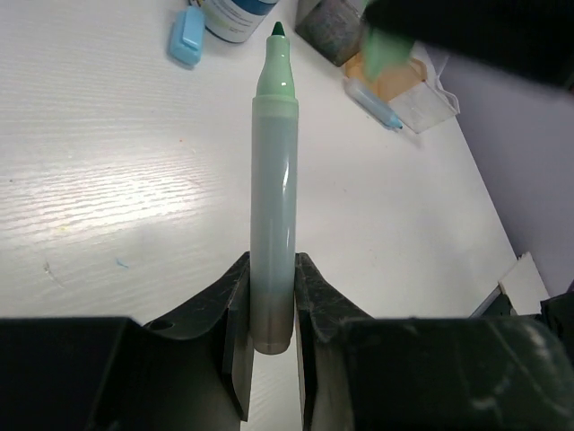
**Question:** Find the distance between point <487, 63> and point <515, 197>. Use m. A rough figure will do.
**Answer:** 0.65m.

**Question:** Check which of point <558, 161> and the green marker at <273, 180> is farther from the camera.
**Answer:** Point <558, 161>.

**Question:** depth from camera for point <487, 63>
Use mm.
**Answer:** 123mm.

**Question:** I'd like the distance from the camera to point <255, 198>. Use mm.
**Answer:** 106mm.

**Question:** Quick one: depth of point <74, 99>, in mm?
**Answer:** 212mm.

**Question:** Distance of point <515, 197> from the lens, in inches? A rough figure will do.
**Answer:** 26in.

